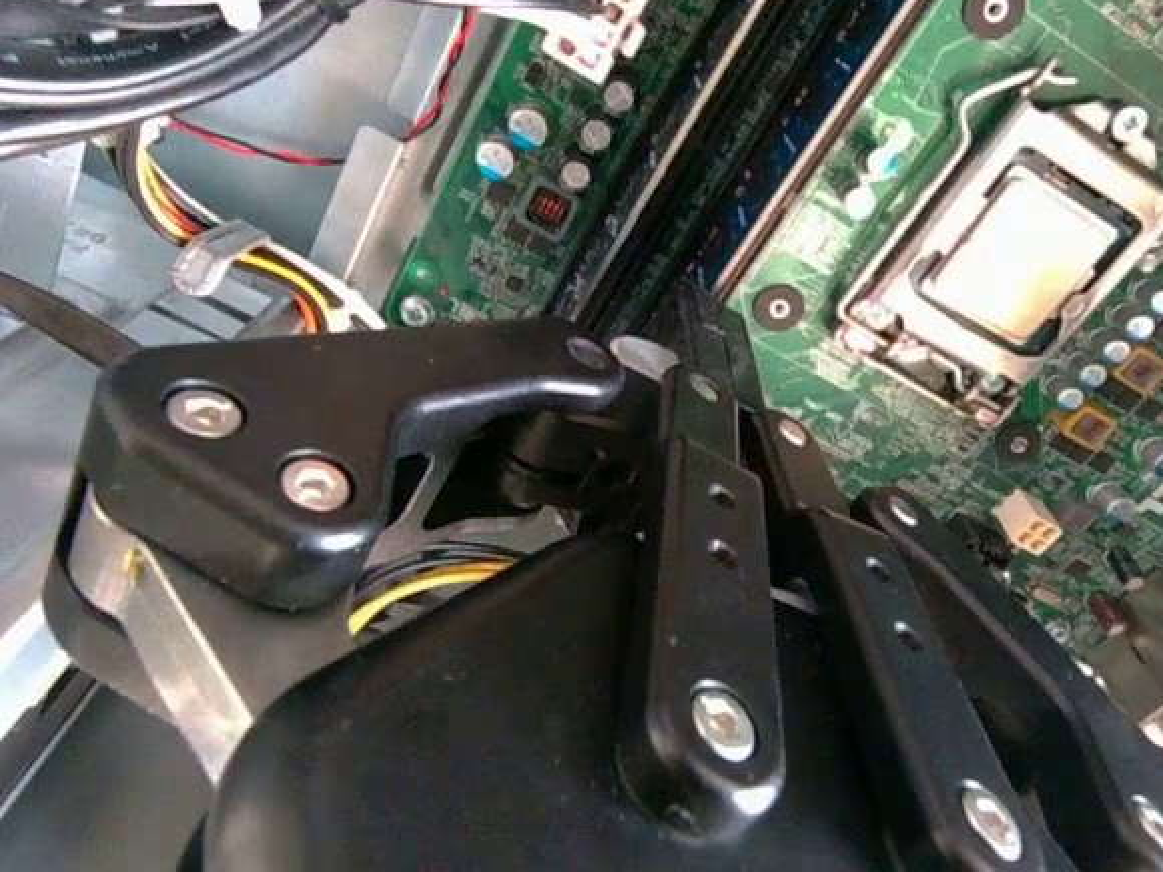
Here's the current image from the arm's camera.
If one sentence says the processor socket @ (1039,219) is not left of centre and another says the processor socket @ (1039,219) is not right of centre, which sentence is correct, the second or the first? the first
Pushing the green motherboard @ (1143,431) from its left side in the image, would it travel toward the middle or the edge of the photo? the edge
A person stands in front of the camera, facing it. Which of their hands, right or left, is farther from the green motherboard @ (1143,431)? right
